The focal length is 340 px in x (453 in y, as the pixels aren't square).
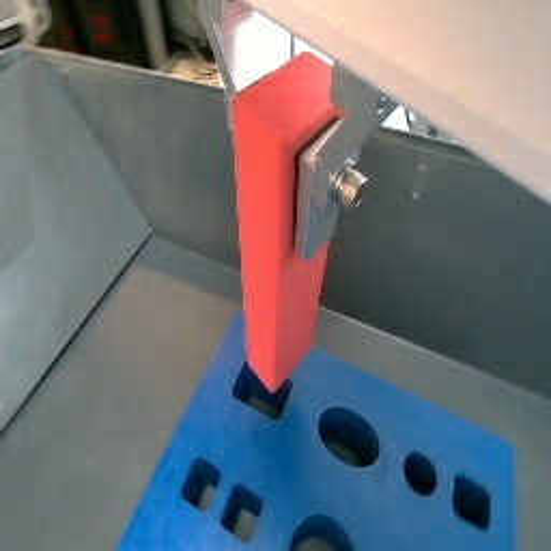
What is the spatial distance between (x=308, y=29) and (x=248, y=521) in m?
0.262

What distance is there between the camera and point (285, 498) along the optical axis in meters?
0.226

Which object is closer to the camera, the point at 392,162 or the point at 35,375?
the point at 392,162

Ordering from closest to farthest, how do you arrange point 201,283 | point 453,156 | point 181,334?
point 453,156, point 181,334, point 201,283

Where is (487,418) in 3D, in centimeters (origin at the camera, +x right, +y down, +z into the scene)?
(19.7, 9.7, 30.0)

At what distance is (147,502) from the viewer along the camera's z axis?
22.7 centimetres

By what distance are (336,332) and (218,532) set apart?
0.189 m

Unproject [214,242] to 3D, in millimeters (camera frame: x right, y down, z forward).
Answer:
(-65, -30, 399)

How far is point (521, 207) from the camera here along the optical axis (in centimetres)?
26.0

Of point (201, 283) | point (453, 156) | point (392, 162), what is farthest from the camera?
point (201, 283)

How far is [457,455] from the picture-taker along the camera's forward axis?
0.777 ft

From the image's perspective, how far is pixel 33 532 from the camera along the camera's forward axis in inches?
10.43

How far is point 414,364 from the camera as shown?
0.330 metres

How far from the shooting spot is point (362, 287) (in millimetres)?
343

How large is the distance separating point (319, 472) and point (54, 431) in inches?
9.62

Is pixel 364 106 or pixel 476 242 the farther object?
pixel 476 242

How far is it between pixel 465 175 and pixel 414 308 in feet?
0.346

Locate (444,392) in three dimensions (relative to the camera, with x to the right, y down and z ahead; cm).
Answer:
(16.5, 8.3, 31.4)

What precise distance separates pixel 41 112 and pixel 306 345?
0.368 meters

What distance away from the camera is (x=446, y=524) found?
0.215 metres

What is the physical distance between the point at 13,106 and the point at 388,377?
1.480 ft

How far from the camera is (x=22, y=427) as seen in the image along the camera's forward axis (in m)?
0.310
